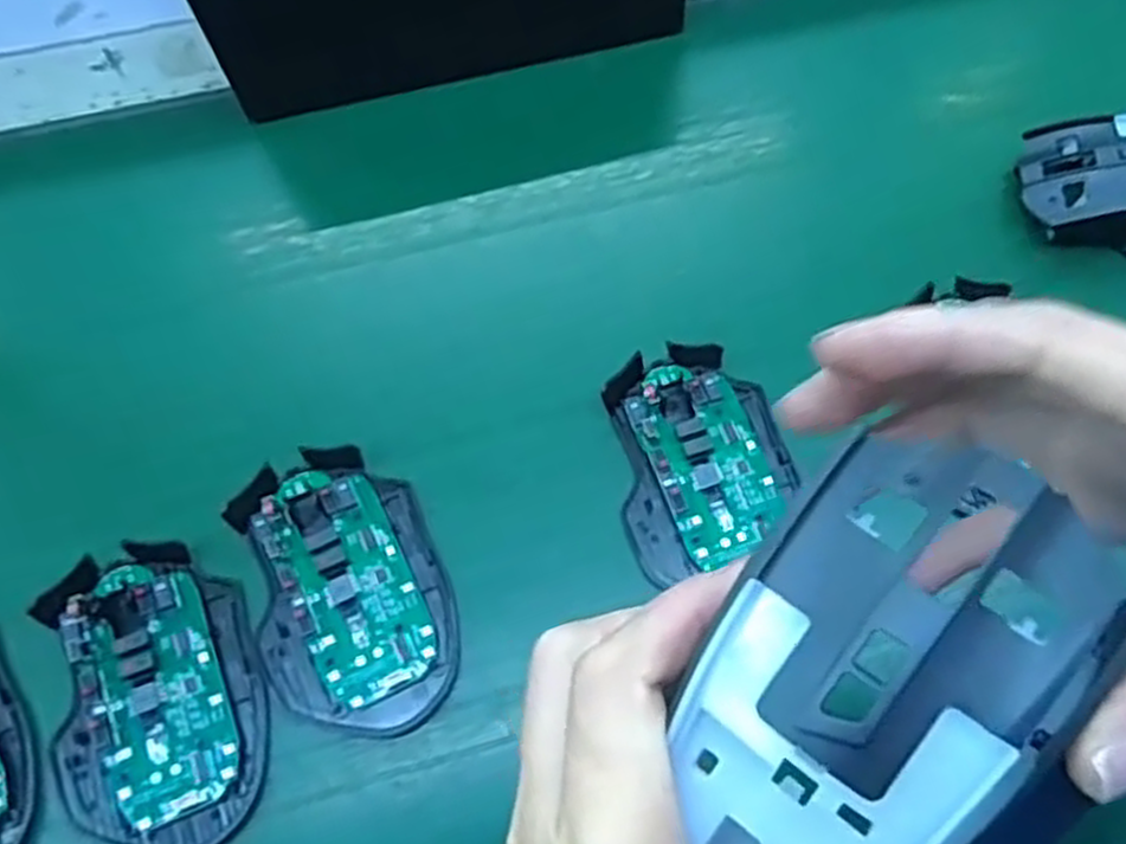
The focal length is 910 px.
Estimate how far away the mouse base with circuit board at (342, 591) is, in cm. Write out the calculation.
Edge pixels: (307, 449), (388, 736)
Physical size ≈ 11.7 cm
Size in the image = √((388 - 307)² + (736 - 449)²) = 298 px
Depth = focal length × physical size / size in the image = 910 × 11.7 / 298 = 35.7 cm
